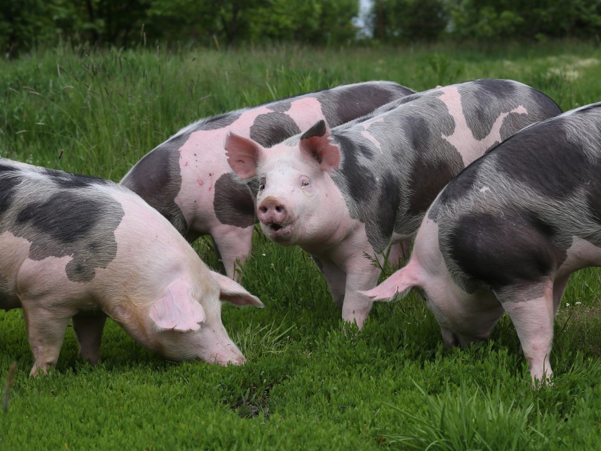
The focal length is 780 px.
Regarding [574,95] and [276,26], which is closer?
[574,95]

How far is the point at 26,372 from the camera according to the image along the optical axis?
14.8ft

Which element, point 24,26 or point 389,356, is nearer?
point 389,356

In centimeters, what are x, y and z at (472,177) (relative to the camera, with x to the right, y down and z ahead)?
(90, -25, 406)

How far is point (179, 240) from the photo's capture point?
14.8ft

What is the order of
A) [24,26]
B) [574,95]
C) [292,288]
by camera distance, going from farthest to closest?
[24,26]
[574,95]
[292,288]

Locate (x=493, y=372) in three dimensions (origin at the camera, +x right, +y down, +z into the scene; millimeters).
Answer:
(996, 757, 4031)

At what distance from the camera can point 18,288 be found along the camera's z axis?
432cm

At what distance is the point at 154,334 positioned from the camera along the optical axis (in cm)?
432

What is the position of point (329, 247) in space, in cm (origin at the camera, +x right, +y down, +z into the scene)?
(18, 13, 476)

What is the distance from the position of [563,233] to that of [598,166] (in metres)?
0.37

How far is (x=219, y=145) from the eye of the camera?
5.78 m

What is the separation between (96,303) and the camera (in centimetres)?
435

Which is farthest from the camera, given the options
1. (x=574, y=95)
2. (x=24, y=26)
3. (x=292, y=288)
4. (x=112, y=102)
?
(x=24, y=26)

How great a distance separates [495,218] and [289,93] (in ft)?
16.4

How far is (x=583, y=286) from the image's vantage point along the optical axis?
5.46 metres

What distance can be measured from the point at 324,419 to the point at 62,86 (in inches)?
282

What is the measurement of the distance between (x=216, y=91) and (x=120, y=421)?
20.8 ft

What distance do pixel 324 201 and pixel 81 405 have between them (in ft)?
5.64

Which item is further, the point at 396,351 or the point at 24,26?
the point at 24,26

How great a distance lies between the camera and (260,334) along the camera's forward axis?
4.94m

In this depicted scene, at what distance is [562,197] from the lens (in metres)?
3.84

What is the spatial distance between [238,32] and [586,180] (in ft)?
86.3
